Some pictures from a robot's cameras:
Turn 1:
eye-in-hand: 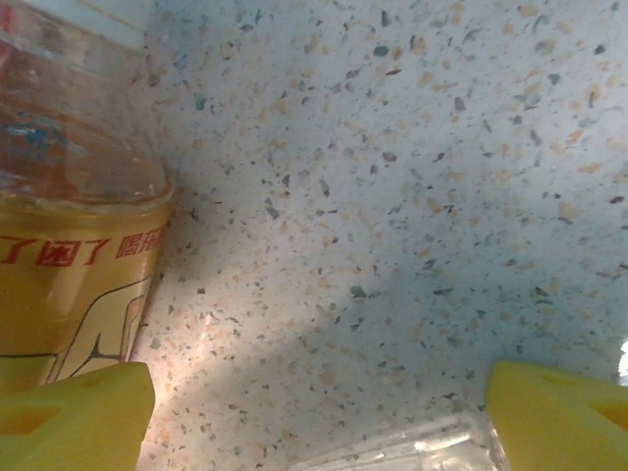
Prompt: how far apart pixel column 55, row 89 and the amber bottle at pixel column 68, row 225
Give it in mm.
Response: roughly 27 millimeters

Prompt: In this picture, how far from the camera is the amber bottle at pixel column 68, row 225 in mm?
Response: roughly 69 millimeters

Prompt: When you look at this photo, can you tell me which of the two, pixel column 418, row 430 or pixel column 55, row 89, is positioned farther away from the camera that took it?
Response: pixel column 418, row 430

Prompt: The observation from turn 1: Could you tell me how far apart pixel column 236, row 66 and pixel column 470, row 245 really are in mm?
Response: roughly 75 millimeters

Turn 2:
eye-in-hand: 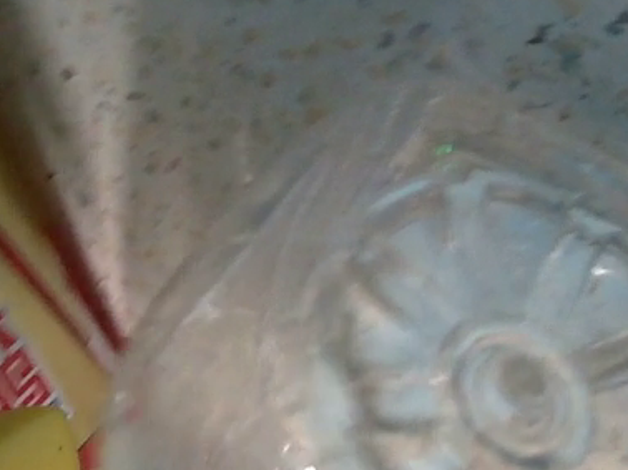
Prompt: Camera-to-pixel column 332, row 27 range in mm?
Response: roughly 77 millimeters

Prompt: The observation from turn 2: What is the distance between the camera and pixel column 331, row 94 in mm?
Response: roughly 83 millimeters

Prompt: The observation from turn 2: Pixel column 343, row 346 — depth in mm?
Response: roughly 107 millimeters

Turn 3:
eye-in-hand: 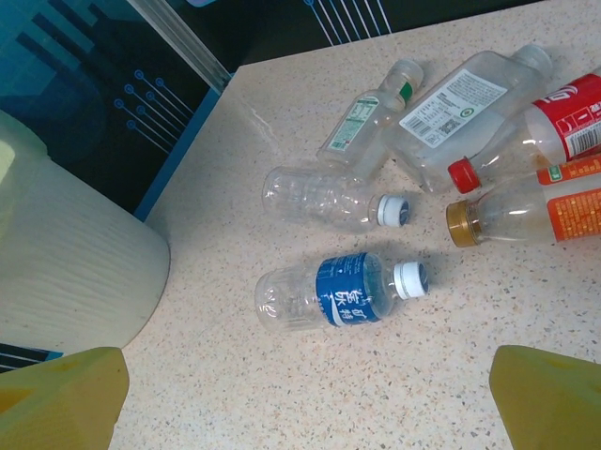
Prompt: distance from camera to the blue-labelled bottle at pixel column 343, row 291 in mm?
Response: roughly 314 millimeters

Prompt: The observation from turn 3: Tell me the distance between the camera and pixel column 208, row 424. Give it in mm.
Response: roughly 392 millimeters

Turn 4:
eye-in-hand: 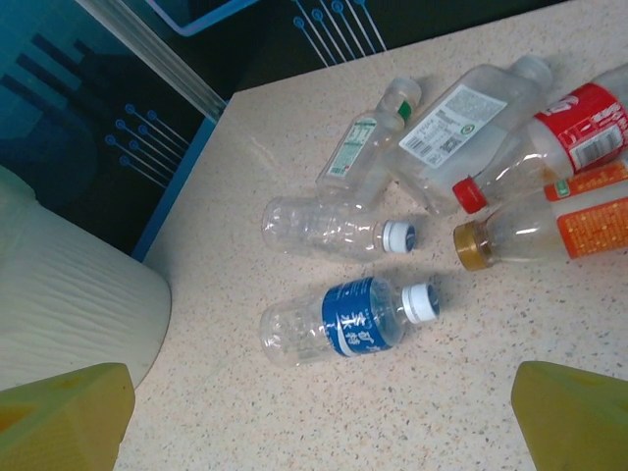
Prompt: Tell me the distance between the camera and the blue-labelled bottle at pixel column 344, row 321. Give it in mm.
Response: roughly 313 millimeters

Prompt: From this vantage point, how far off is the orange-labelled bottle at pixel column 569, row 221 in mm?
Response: roughly 256 millimeters

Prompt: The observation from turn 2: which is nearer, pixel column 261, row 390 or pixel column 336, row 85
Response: pixel column 336, row 85

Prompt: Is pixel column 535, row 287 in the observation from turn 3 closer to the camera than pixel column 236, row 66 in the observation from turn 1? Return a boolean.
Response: false

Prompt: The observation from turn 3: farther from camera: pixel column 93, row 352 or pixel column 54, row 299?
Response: pixel column 54, row 299

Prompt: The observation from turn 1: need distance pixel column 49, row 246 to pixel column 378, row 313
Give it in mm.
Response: roughly 73 millimeters

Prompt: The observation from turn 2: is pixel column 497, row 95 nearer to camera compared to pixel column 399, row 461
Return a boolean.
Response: true

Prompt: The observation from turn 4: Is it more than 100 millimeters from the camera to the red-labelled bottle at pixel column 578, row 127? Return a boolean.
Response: true

